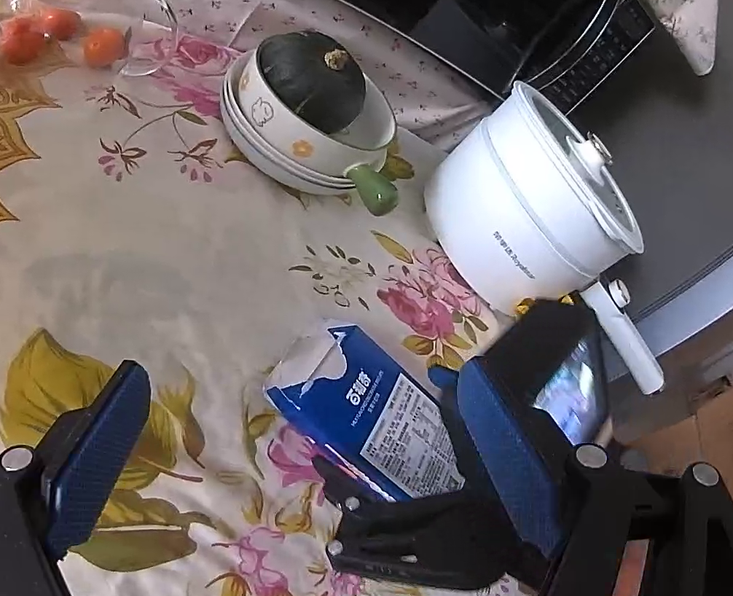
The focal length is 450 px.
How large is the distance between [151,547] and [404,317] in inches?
11.02

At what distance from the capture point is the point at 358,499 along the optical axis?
0.215 m

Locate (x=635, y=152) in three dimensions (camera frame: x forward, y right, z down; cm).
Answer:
(61.9, 45.5, -22.1)

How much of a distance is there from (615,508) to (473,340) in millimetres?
395

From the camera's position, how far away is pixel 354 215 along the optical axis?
42.9cm

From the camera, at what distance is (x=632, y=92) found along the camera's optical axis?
0.624 metres

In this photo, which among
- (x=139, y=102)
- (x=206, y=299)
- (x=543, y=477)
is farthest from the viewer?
(x=139, y=102)

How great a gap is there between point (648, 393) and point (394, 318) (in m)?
0.408

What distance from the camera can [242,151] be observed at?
35.8cm

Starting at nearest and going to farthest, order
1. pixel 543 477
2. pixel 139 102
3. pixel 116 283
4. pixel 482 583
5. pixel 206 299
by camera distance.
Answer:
pixel 543 477 → pixel 482 583 → pixel 116 283 → pixel 206 299 → pixel 139 102

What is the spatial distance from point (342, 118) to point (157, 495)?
1.028 feet

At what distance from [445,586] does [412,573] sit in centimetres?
1.6

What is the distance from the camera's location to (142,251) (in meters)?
0.272

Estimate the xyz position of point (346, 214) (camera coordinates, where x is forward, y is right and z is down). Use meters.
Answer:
(0.421, -0.019, -0.079)

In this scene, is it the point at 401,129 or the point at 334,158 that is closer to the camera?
the point at 334,158

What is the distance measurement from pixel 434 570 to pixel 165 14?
1.735 ft

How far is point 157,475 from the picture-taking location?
0.705 ft

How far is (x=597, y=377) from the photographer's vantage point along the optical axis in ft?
0.575

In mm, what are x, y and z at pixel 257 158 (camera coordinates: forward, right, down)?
(354, -90, -116)

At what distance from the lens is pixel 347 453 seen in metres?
0.267

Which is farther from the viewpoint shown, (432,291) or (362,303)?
(432,291)

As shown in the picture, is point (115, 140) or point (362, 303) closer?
point (115, 140)

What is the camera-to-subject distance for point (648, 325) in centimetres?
57.0
